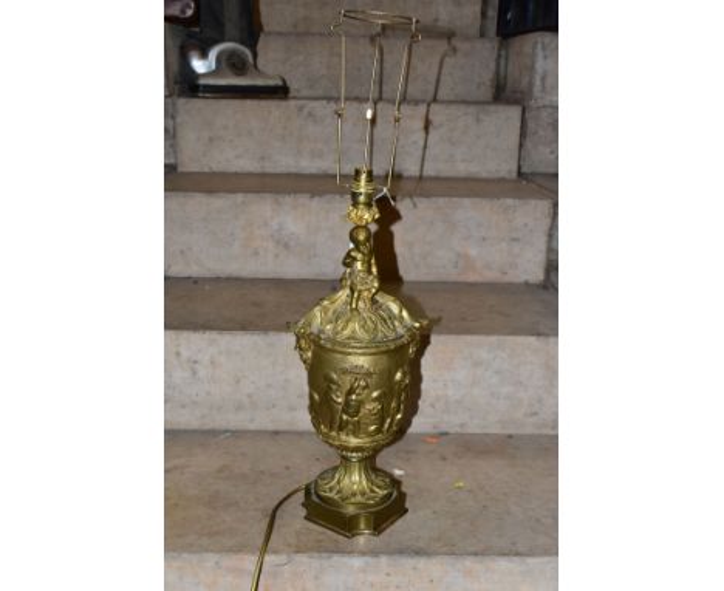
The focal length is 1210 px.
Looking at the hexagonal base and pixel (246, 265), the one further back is pixel (246, 265).
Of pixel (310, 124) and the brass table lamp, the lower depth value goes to the brass table lamp.
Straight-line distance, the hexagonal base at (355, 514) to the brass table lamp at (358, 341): 29 centimetres.
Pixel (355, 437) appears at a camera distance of 181 centimetres.
